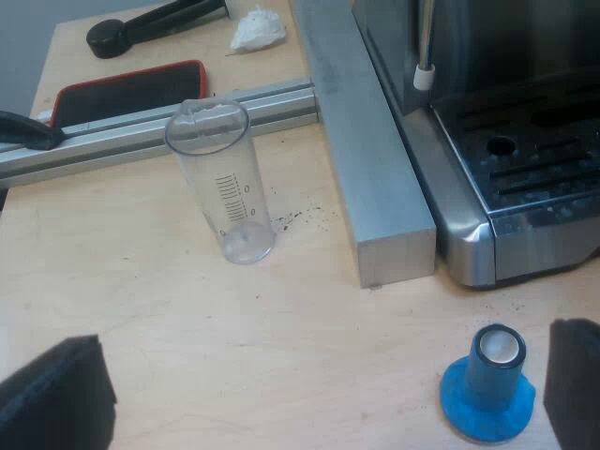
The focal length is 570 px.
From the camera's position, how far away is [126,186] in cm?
48.9

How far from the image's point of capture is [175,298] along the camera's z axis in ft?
1.329

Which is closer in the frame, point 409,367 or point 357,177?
point 409,367

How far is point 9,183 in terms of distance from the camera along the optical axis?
19.87 inches

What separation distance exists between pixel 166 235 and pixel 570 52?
32.5cm

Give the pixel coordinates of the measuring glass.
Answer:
(222, 183)

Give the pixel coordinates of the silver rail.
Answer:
(159, 127)

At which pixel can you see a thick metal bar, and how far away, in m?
[370, 159], 0.395 m

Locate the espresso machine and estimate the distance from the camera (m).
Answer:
(525, 178), 0.357 m

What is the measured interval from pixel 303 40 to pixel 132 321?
0.926ft

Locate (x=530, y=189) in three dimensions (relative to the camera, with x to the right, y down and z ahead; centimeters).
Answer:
(13.6, -3.0, 35.1)

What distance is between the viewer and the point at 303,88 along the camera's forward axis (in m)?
0.496

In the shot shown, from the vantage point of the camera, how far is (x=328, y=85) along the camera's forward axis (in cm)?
45.5

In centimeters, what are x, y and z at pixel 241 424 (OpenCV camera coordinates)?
(-3.9, 11.0, 33.9)

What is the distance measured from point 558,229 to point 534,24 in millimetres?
144

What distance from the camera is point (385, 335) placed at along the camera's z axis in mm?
364

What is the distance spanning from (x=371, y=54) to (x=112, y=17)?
355 millimetres

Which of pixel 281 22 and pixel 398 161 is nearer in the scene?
pixel 398 161

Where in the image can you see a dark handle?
(155,23)

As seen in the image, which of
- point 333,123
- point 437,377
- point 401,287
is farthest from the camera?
point 333,123

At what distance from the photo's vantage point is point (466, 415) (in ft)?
1.016

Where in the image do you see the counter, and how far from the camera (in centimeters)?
[187,319], 39.2 centimeters

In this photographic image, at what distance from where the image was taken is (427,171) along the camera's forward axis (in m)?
0.380
